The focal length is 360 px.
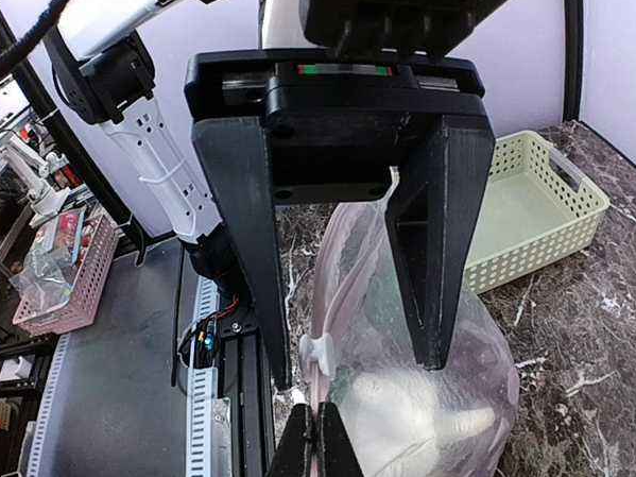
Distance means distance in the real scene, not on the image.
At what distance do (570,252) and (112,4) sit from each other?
0.587 m

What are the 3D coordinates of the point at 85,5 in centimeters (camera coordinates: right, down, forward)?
(-19.0, -19.0, 21.2)

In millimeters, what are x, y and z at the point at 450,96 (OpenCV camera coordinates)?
(41, -44, 102)

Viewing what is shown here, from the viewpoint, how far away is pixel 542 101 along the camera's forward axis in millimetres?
645

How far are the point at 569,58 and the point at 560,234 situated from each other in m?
0.467

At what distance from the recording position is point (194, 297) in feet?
1.964

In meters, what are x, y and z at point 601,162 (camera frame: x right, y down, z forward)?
(0.526, -0.139, 0.523)

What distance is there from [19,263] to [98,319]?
9.615 feet

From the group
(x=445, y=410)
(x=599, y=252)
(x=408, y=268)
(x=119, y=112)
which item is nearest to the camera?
(x=408, y=268)

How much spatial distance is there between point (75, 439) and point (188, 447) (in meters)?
0.242

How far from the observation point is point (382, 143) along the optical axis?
0.120 metres

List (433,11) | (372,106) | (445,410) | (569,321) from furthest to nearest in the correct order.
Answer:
(569,321), (445,410), (372,106), (433,11)

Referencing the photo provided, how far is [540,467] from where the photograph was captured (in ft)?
0.907

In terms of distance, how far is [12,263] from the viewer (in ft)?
8.442

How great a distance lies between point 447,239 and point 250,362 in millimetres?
435

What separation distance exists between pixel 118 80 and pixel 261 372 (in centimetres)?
40.1

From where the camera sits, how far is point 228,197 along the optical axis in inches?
3.67

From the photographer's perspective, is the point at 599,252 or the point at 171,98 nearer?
the point at 599,252

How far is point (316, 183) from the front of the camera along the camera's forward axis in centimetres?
14.3

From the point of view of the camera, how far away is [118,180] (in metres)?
0.657

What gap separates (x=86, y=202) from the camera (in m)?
1.016

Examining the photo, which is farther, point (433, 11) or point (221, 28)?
point (221, 28)

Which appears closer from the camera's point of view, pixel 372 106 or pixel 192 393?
pixel 372 106
